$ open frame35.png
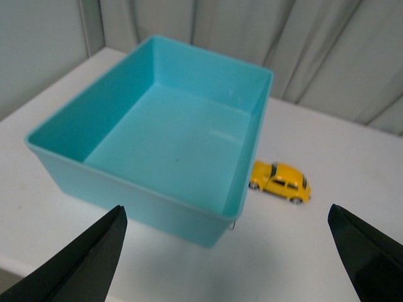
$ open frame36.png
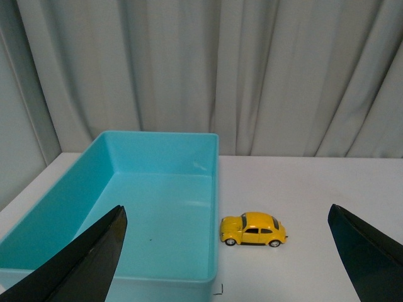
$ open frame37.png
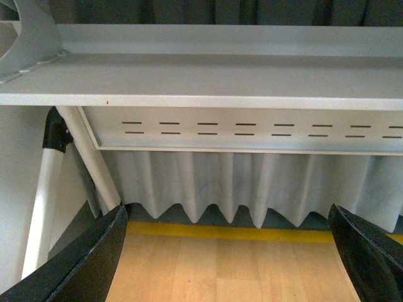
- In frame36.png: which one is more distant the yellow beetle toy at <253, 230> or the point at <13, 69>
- The point at <13, 69>
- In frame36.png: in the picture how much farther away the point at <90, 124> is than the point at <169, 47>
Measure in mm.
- 122 mm
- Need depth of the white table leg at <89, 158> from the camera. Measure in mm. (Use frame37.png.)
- 627 mm
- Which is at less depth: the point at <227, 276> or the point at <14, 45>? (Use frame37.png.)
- The point at <14, 45>
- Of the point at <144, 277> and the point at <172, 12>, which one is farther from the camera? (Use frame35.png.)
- The point at <172, 12>
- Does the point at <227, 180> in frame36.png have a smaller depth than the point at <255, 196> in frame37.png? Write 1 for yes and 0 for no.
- 1
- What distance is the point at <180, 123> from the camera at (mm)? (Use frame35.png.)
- 468 mm
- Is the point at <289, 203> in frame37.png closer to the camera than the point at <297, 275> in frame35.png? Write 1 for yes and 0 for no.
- 0
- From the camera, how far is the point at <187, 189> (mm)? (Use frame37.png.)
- 763 mm
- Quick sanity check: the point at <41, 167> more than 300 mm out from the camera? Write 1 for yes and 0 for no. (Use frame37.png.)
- 1
